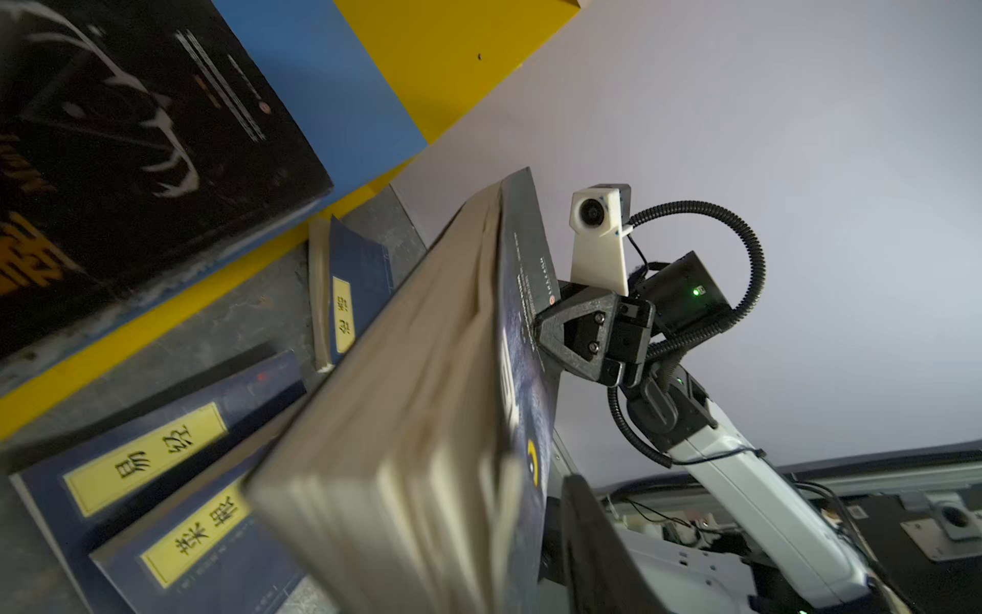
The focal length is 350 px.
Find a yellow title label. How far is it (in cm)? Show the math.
Position in the image: (114, 474)
Edges: (138, 438), (158, 475)
Size in the image = sqrt((158 - 138)**2 + (475 - 438)**2) = 42 px
True size ~ 3.1 cm
Depth = focal length * true size / size in the image = 350 * 3.1 / 42 = 25.8 cm
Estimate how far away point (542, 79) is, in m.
0.53
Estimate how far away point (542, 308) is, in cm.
23.4
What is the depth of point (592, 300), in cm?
24.7
